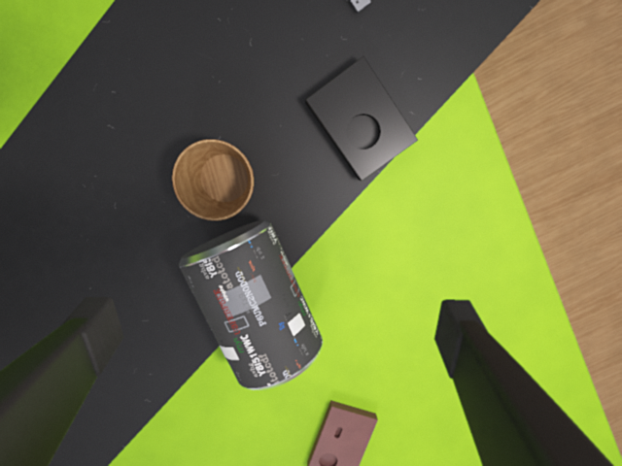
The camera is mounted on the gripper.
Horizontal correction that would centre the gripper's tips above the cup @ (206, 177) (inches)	2.5
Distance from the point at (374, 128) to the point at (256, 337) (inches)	7.2
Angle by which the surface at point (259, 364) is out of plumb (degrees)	81
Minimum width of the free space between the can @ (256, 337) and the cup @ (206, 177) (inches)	0.5
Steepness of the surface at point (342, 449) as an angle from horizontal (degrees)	0
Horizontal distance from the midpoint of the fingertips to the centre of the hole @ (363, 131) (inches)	3.4
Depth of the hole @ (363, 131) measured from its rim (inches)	0.4
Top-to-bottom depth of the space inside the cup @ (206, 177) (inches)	1.6
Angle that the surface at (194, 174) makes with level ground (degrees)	75
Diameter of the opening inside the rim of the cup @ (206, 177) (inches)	2.1
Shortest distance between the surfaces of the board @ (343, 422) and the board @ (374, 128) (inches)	8.0
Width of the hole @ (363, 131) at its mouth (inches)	1.1
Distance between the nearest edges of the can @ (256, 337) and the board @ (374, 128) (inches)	3.0
